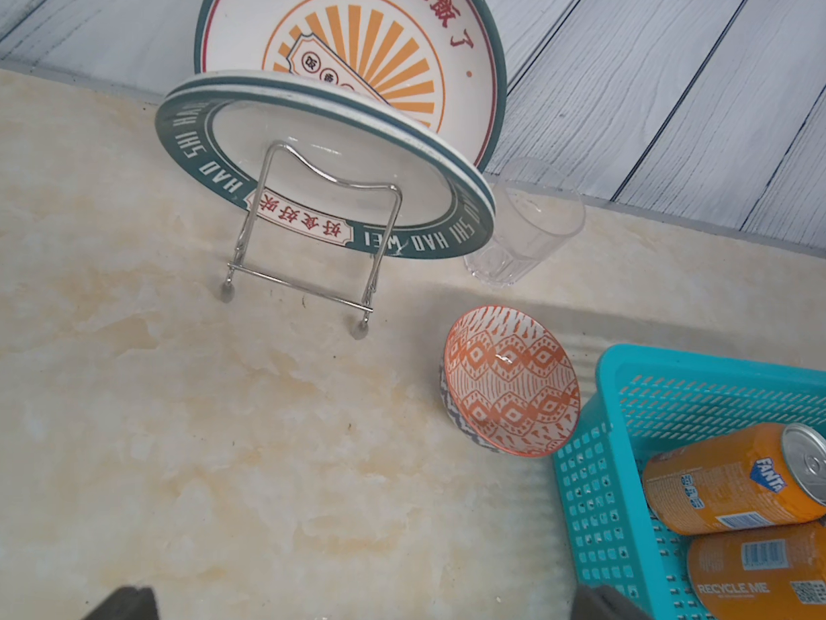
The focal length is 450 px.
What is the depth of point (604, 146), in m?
0.52
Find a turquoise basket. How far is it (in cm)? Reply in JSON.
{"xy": [669, 398], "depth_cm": 35.6}
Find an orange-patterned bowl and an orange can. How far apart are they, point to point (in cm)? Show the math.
Orange-patterned bowl: at (508, 379), depth ≈ 38.6 cm
Orange can: at (754, 477), depth ≈ 30.8 cm
Difference in the image plane ≈ 15.2 cm
Depth difference = 38.6 - 30.8 = 7.8 cm
Total distance = sqrt(difference in the image plane^2 + depth difference^2) = sqrt(15.2^2 + 7.8^2) = 17.1 cm
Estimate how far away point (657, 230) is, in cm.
56.4
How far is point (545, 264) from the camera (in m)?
0.48
